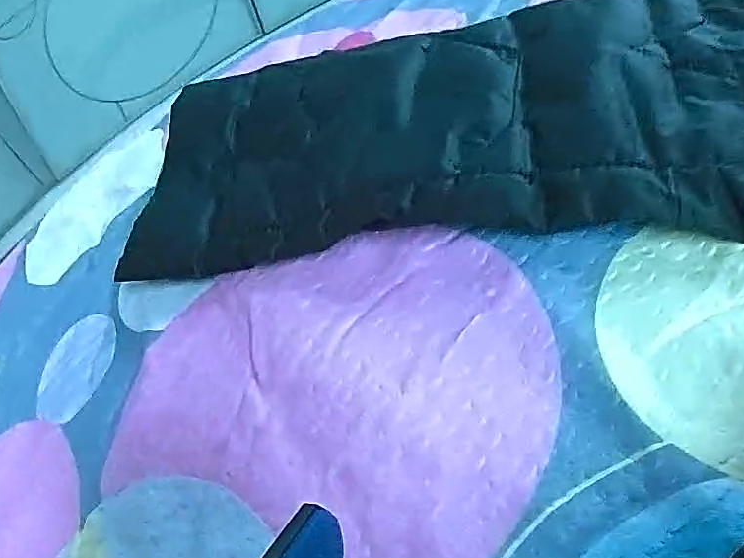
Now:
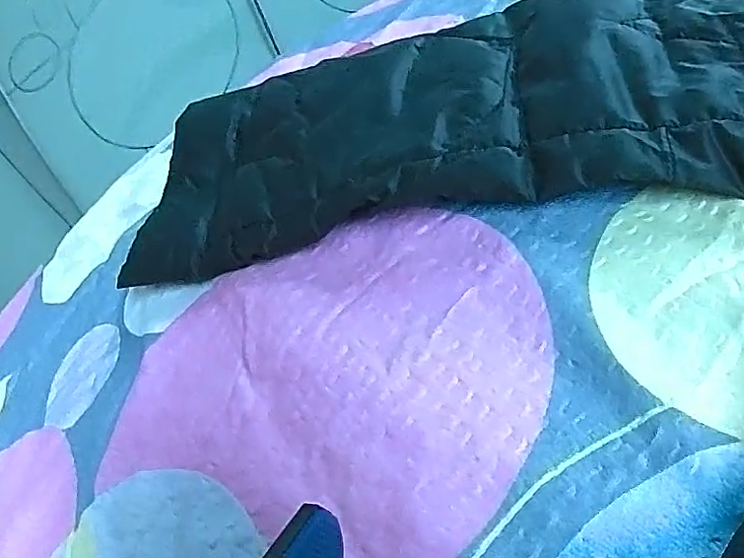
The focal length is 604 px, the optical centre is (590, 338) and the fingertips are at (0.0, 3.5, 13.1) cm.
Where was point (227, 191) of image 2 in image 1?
[228, 188]
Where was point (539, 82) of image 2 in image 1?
[548, 104]
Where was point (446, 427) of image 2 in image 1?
[462, 451]
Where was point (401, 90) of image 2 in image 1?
[409, 97]
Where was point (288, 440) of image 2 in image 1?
[304, 455]
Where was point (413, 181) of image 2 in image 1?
[425, 202]
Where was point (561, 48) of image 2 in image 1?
[570, 70]
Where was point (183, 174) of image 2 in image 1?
[181, 163]
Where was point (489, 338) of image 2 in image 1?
[499, 365]
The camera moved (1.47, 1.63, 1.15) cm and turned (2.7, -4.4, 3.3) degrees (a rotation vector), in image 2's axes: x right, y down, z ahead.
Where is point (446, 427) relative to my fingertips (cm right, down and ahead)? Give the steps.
In image 1: (462, 451)
Lens distortion: small
Corrected for the turn = (462, 451) rotated by (-2.7, 4.4, -3.3) degrees = (516, 485)
Parallax in x = 516 − 446 = 70 px
Pixels from centre = 516 − 590 = -74 px
Depth = (focal length × move right − pixels from centre × move ahead) ÷ parallax = (604 × 1.47 − (-74) × 1.15) ÷ 70 = (887.88 − (-85.1)) ÷ 70 = 972.98 ÷ 70 = 13.9 cm
Right of the camera = (x − centre x) × depth ÷ focal length = (446 − 590) × 13.9 ÷ 604 = -3.3 cm
Down from the camera = (y − centre y) × depth ÷ focal length = (427 − 338) × 13.9 ÷ 604 = 2.0 cm
Offset = (right, down, depth) − fingertips = (-3.3, 2.0, 13.9) − (0.0, 3.5, 13.1) = (-3.3, -1.5, 0.8) cm
Between the fingers? maybe
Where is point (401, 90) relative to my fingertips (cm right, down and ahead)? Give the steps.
In image 1: (409, 97)
Lens distortion: too large to triangulate
Depth ≈ 20.7 cm
Right of the camera ≈ -7.1 cm
Down from the camera ≈ -9.4 cm
Offset = (right, down, depth) − fingertips = (-7.1, -9.4, 20.7) − (0.0, 3.5, 13.1) = (-7.1, -12.9, 7.6) cm
Between the fingers? no
